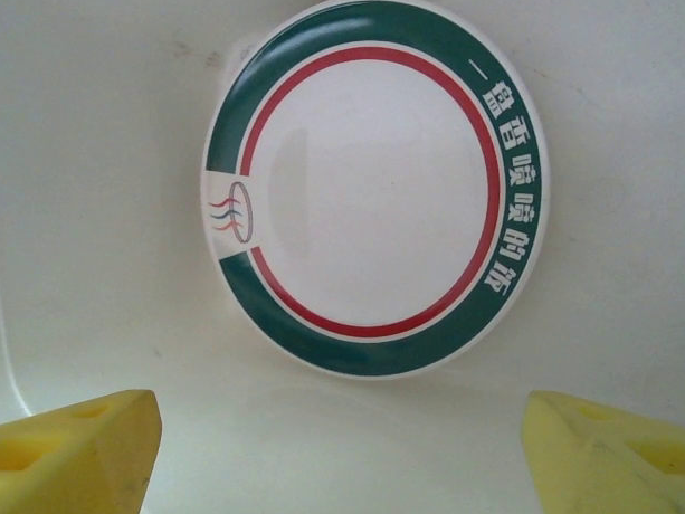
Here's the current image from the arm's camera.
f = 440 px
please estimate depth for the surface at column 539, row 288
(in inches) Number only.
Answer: 8.1
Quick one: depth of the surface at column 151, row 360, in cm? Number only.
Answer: 23.6
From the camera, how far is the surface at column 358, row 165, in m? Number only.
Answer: 0.227
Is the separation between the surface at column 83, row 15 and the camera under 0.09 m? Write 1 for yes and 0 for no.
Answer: 0
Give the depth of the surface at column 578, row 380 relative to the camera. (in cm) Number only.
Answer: 20.3
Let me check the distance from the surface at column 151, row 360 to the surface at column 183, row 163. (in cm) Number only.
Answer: 11.4
